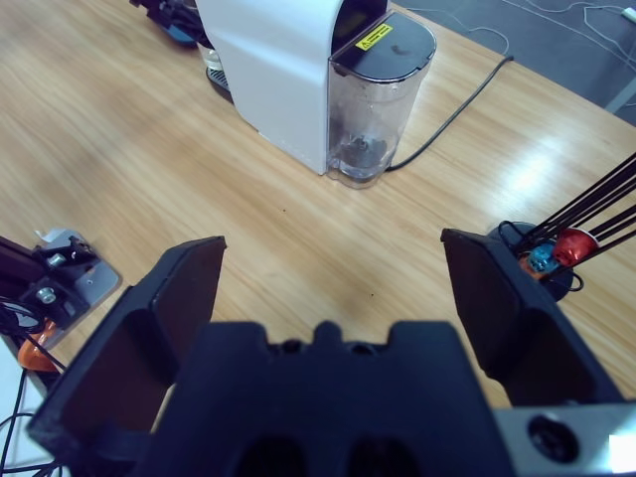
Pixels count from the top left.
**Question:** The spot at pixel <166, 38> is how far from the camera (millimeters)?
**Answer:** 531

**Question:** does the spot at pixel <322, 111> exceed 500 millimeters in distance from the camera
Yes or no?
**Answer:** no

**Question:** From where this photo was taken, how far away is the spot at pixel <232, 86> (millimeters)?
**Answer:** 405

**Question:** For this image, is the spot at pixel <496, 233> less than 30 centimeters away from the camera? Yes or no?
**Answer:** no

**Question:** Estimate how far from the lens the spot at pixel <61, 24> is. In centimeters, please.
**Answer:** 55.1

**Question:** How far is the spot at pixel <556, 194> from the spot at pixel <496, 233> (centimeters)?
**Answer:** 13.2

